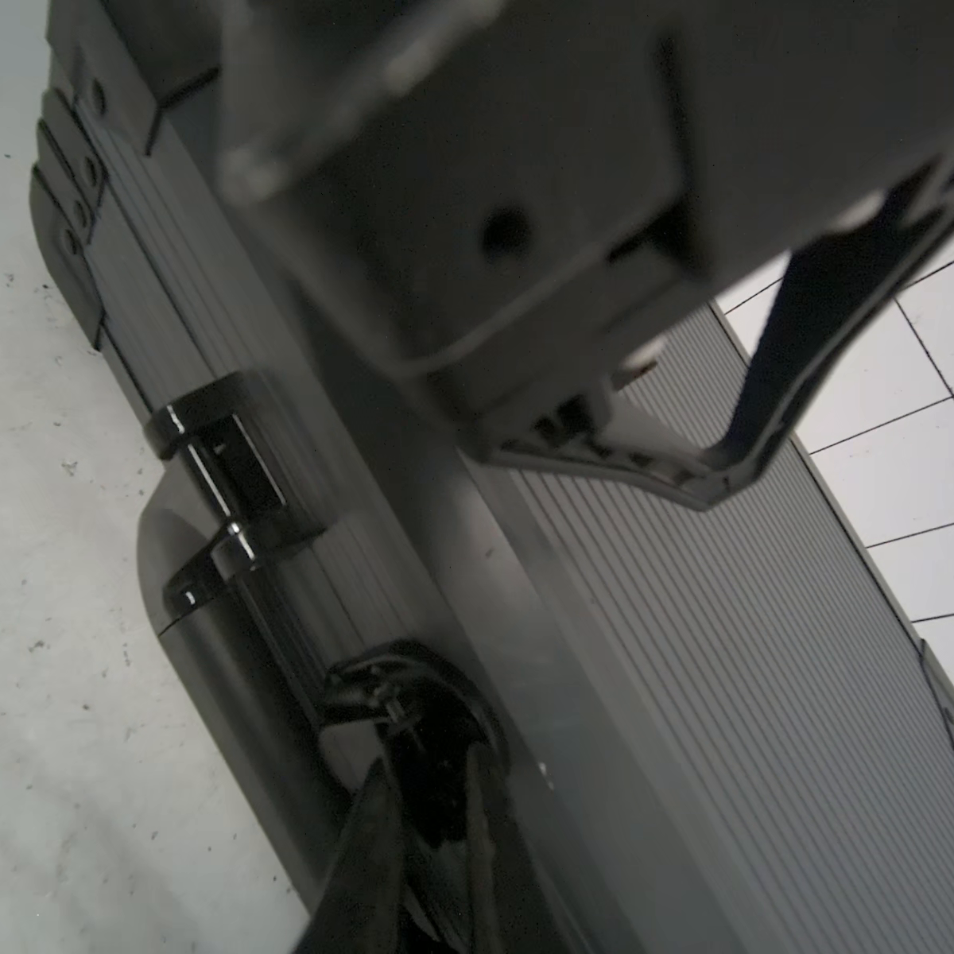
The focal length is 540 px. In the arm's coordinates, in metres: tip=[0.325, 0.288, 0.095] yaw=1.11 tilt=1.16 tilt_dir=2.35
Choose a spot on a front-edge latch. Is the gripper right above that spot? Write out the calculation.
Front-edge latch: pixel (400, 684)
Going straight down, the gripper lands at: (438, 780)
Error right in the picture: about -0.011 m
Error up in the picture: about 0.013 m
Picture right, in the arm's axes = (cos(yaw), sin(yaw)) = (cos(1.11), sin(1.11)) = (0.445, 0.896)
Picture up, in the arm's axes = (-sin(yaw), cos(yaw)) = (-0.896, 0.445)
Move = error right * picture right + error up * picture up = -0.011 * (0.445, 0.896) + 0.013 * (-0.896, 0.445) = (-0.017, -0.004) m
Target = tip + move = (0.325, 0.288) + (-0.017, -0.004) = (0.308, 0.284) m
Length of the move = sqrt((-0.017)^2 + (-0.004)^2) = 0.017 m
Lined up (within 0.02 m)? 0.017 < 0.02, so yes
